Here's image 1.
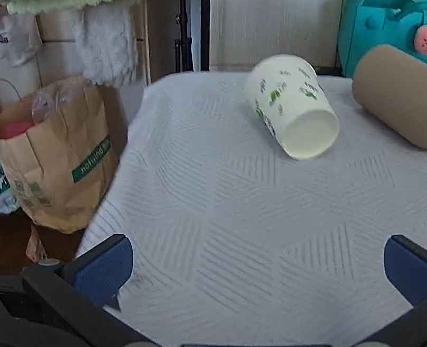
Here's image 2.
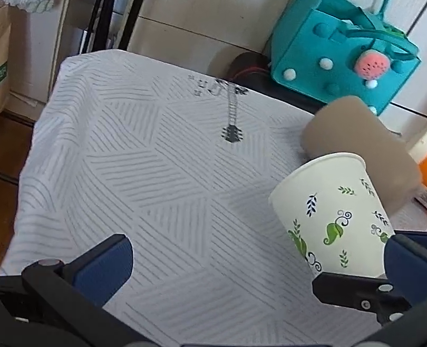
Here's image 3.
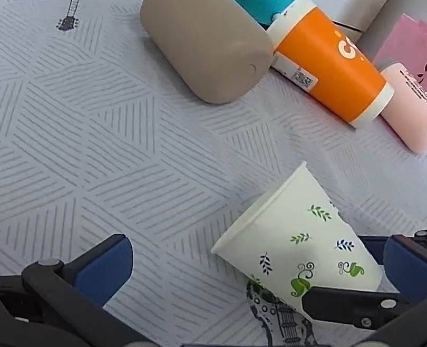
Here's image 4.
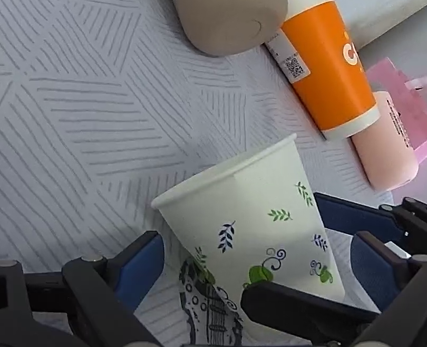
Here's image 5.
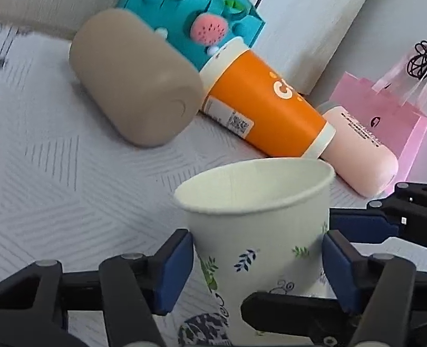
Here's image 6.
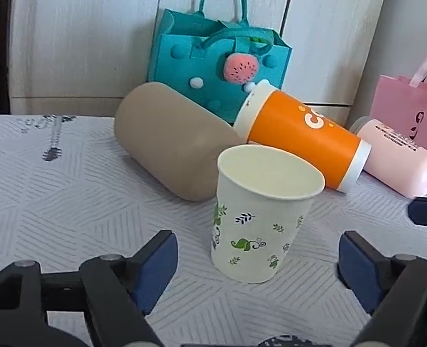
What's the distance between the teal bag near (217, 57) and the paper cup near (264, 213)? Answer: 24 inches
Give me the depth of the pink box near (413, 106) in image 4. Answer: 35 inches
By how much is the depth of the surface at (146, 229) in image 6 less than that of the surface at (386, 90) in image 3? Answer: 2 inches
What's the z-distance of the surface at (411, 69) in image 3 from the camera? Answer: 36 inches
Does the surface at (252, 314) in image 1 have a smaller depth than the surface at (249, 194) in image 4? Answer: no
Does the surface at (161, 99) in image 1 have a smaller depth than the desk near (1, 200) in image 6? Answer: no
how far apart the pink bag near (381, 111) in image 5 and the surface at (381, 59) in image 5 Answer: 9 inches
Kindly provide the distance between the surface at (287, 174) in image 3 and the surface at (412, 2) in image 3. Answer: 41 inches
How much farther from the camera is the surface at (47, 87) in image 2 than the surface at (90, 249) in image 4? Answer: 38 inches
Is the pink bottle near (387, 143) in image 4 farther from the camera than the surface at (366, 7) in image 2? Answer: no
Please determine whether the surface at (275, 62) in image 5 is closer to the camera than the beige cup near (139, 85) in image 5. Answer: no
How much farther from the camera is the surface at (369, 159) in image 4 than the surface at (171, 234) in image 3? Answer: 7 inches
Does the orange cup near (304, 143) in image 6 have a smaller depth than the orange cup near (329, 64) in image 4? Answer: no
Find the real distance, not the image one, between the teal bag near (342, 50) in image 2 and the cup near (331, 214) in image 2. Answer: 24 inches
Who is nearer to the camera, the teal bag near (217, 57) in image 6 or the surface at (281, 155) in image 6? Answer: the surface at (281, 155) in image 6
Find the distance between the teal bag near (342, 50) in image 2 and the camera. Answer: 29 inches
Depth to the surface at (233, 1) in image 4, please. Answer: 9 inches
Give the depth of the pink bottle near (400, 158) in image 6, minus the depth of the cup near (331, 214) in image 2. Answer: 7 inches
